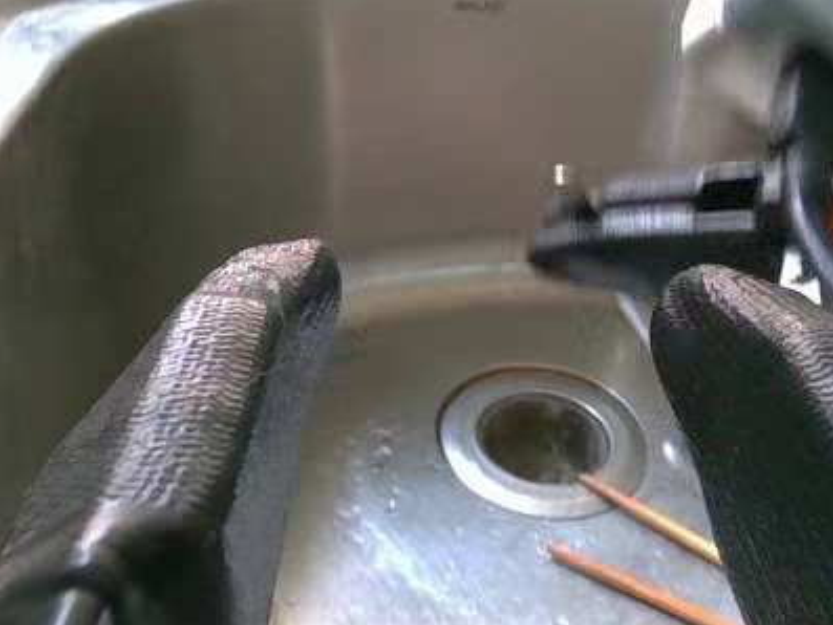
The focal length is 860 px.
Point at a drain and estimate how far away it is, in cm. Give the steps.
Pixel: (525, 430)
Edges: (441, 442), (643, 442)
Size in pixels = 643 − 441 = 202 px
True size ≈ 10.3 cm
Depth = focal length × true size / size in pixels = 860 × 10.3 / 202 = 43.9 cm
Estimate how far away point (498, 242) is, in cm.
53.5
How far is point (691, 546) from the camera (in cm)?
37.1
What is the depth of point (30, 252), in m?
0.246
